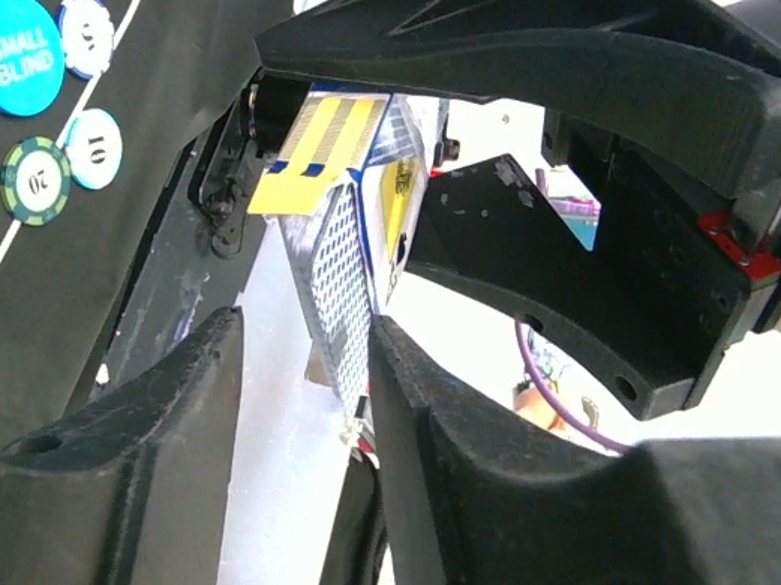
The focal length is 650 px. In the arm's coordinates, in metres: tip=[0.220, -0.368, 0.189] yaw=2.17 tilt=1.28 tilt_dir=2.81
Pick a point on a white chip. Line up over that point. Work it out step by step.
White chip: at (87, 32)
Spot straight below the gripper: (301, 321)
Gap right in the image ≈ 0.141 m (measured parallel to the ground, though from here the point appears left of the landing spot)
Gap up in the image ≈ 0.073 m
Image right, in the arm's axes = (cos(yaw), sin(yaw)) = (cos(2.17), sin(2.17)) = (-0.564, 0.826)
Image up, in the arm's axes = (-sin(yaw), cos(yaw)) = (-0.826, -0.564)
Move = gap right × image right + gap up × image up = 0.141 × (-0.564, 0.826) + 0.073 × (-0.826, -0.564) = (-0.140, 0.075) m
Target = tip + move = (0.220, -0.368) + (-0.140, 0.075) = (0.080, -0.293) m
Length of the move = √((-0.140)² + 0.075²) = 0.159 m
Lined up to begin with (within 0.02 m)? 0.159 ≥ 0.02, so no
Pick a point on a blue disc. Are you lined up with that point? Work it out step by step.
Blue disc: at (12, 47)
Spot straight below the gripper: (301, 321)
Gap right in the image ≈ 0.089 m (measured parallel to the ground, though from here the point appears left of the landing spot)
Gap up in the image ≈ 0.065 m
Image right, in the arm's axes = (cos(yaw), sin(yaw)) = (cos(2.17), sin(2.17)) = (-0.564, 0.826)
Image up, in the arm's axes = (-sin(yaw), cos(yaw)) = (-0.826, -0.564)
Move = gap right × image right + gap up × image up = 0.089 × (-0.564, 0.826) + 0.065 × (-0.826, -0.564) = (-0.104, 0.037) m
Target = tip + move = (0.220, -0.368) + (-0.104, 0.037) = (0.116, -0.331) m
Length of the move = √((-0.104)² + 0.037²) = 0.110 m
Lined up (within 0.02 m)? 0.110 ≥ 0.02, so no
